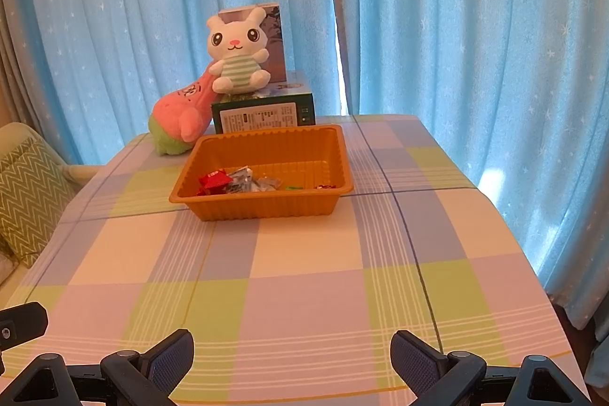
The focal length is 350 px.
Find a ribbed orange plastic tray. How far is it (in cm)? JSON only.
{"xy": [307, 157], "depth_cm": 65.9}
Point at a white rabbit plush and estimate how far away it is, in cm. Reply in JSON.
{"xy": [236, 45], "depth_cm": 60.9}
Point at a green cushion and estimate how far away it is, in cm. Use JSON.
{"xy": [20, 200], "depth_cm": 101.7}
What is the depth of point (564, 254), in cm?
102.5
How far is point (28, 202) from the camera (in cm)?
104.3
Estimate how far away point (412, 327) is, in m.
0.37
